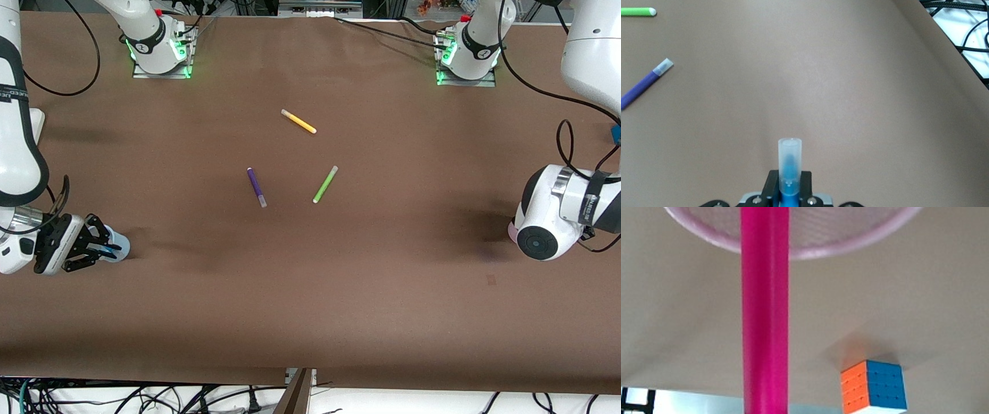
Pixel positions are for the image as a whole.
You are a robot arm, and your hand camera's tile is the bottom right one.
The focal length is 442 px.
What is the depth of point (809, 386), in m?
0.646
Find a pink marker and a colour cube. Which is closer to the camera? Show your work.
Pink marker: pixel (764, 307), depth ≈ 12.3 cm
Colour cube: pixel (871, 389), depth ≈ 54.8 cm
Compare the depths: 12.3 < 54.8
Answer: pink marker
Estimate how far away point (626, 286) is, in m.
0.368
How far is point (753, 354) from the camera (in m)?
0.128
